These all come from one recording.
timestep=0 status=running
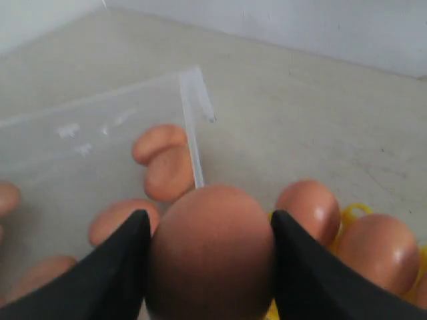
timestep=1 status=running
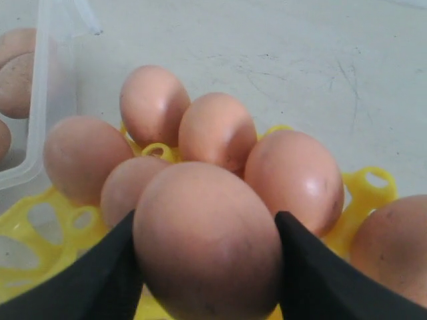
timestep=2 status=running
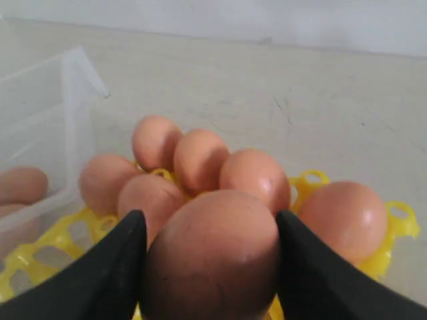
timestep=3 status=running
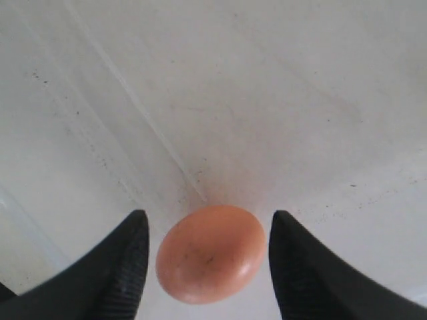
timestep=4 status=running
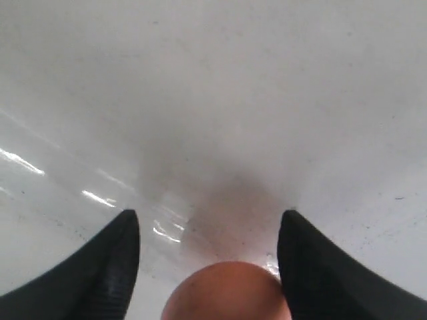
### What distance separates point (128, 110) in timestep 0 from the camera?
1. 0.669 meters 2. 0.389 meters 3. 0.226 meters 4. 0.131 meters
2. 0.389 meters

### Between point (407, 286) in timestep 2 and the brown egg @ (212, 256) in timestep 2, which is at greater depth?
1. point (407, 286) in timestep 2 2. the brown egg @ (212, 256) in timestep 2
1. point (407, 286) in timestep 2

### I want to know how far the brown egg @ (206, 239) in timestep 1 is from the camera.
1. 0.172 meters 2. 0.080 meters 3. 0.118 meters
2. 0.080 meters

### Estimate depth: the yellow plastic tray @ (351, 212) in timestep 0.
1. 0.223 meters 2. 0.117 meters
1. 0.223 meters

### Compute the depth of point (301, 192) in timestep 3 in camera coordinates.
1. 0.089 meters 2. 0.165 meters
2. 0.165 meters

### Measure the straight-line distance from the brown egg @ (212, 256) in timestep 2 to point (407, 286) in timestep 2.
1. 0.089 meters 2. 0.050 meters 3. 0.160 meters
3. 0.160 meters

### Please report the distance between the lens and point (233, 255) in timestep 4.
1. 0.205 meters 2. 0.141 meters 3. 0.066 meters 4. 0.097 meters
2. 0.141 meters

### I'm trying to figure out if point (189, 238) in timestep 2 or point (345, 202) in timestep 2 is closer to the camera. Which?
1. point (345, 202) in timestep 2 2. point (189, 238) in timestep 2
2. point (189, 238) in timestep 2

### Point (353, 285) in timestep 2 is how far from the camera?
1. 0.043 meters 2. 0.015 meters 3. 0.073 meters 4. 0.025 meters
3. 0.073 meters

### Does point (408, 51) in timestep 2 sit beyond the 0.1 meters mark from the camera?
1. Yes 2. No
1. Yes

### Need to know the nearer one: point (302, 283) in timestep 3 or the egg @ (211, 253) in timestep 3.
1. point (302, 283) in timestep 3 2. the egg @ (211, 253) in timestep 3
1. point (302, 283) in timestep 3

